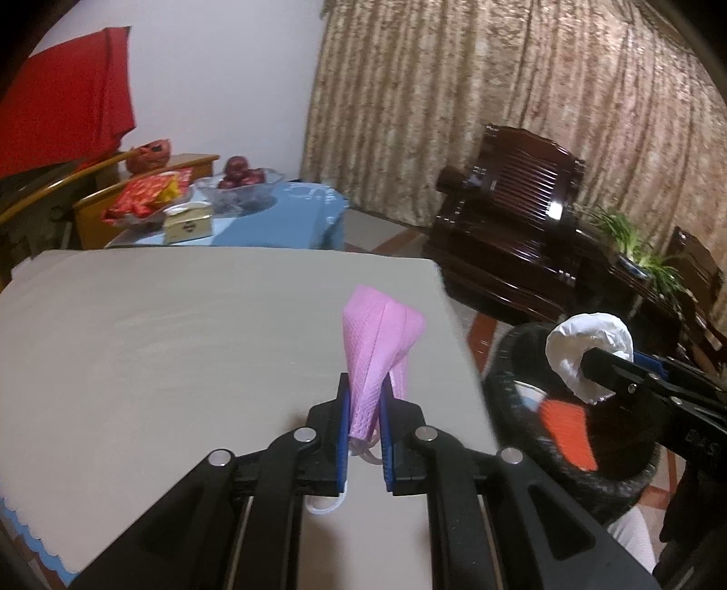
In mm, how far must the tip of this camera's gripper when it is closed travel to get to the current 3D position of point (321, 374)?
195

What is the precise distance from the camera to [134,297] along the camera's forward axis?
0.36 metres

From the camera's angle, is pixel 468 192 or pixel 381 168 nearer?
pixel 468 192

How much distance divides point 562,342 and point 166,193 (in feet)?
2.75

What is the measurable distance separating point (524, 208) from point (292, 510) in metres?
1.87

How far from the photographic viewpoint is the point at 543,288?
43.97 inches

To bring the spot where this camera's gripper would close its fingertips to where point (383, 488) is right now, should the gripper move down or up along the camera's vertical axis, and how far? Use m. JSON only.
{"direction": "down", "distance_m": 0.130}

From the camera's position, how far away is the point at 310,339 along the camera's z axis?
358 millimetres

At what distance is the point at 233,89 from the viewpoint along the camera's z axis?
4.340 ft

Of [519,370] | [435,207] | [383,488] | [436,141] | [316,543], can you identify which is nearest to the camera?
[316,543]

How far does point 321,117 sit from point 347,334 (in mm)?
2595

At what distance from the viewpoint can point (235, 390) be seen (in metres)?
0.28

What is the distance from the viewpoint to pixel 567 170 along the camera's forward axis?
123.6 cm

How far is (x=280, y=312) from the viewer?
0.39m

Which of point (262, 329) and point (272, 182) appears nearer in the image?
point (262, 329)

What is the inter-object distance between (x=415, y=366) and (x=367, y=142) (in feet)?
7.15

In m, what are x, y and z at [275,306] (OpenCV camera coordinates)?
(-0.131, -0.005, 0.399)

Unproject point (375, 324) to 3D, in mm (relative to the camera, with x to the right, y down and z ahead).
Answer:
(5, 7, 128)

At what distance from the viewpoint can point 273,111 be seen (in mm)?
1739

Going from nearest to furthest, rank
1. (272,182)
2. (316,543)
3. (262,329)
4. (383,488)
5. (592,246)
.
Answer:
1. (316,543)
2. (383,488)
3. (262,329)
4. (272,182)
5. (592,246)

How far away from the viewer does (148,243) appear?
1.646 ft

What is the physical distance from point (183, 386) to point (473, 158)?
2052 millimetres

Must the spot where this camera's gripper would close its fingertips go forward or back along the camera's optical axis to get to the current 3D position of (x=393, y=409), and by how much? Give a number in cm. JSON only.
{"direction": "back", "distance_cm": 3.7}

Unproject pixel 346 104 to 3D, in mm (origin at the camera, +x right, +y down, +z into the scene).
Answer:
(-143, -1718, 1876)

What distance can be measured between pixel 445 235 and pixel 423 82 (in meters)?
1.38

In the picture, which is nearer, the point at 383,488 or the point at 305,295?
the point at 383,488

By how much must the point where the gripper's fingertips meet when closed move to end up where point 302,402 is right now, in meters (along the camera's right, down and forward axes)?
(-0.064, 0.065, 0.151)
